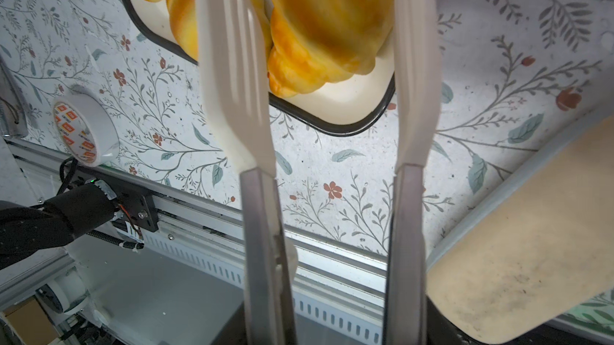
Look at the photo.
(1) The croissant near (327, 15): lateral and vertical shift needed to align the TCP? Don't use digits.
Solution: Left zero inches, then up four inches
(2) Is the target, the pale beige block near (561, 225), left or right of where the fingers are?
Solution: Right
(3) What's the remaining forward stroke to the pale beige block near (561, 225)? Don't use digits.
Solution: Two inches
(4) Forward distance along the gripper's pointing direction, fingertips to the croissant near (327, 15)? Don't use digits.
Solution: Three inches
